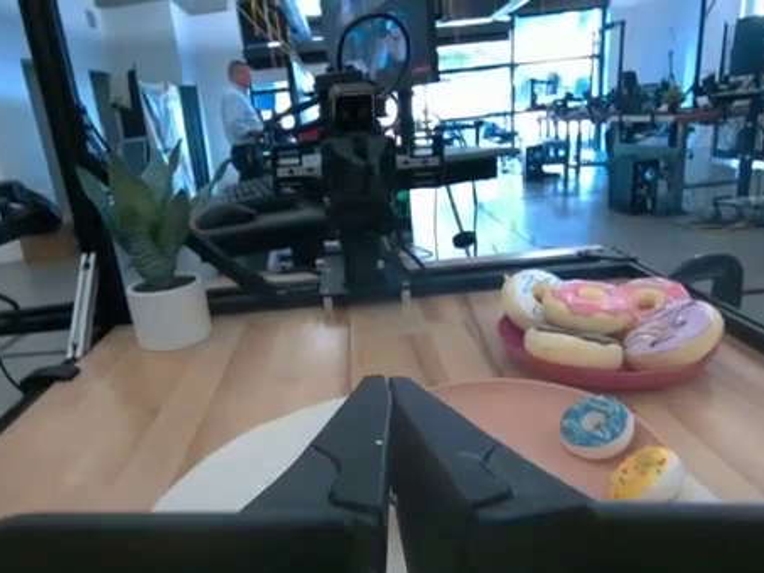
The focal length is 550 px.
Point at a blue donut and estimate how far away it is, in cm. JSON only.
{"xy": [589, 435], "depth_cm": 37.0}
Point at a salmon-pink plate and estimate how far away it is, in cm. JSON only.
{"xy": [623, 380], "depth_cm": 45.2}
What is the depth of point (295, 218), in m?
1.063
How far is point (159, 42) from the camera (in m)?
4.222
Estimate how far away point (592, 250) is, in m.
0.806
